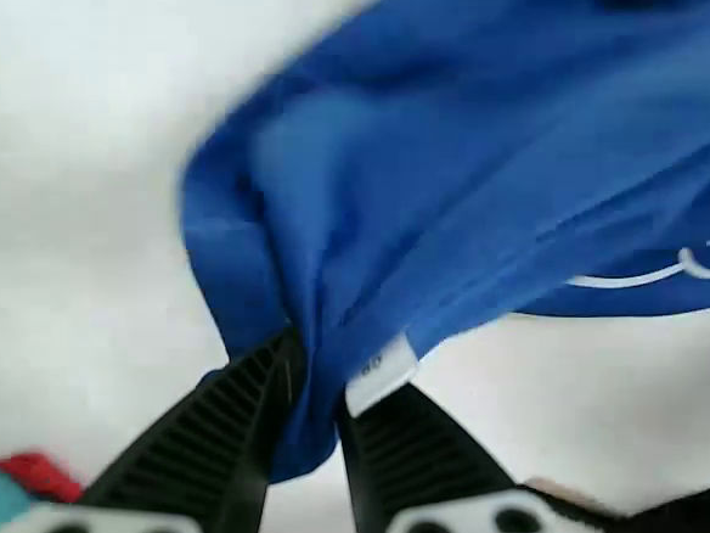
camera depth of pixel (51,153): 17 cm
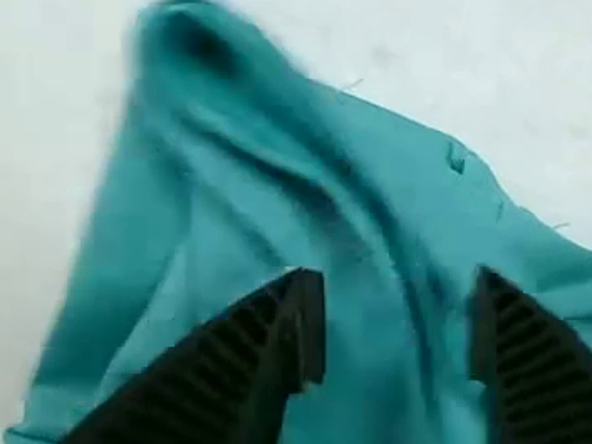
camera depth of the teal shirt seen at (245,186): 20 cm
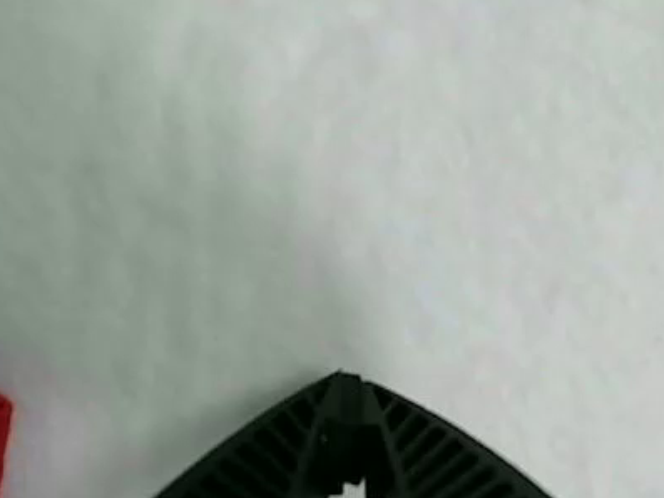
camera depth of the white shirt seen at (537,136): 14 cm
